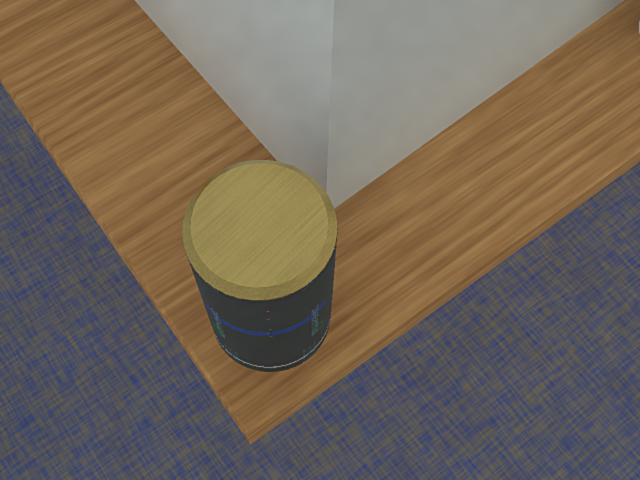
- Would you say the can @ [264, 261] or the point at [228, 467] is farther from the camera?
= point at [228, 467]
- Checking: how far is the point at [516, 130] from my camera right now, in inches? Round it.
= 20
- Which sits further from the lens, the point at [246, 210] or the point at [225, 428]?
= point at [225, 428]
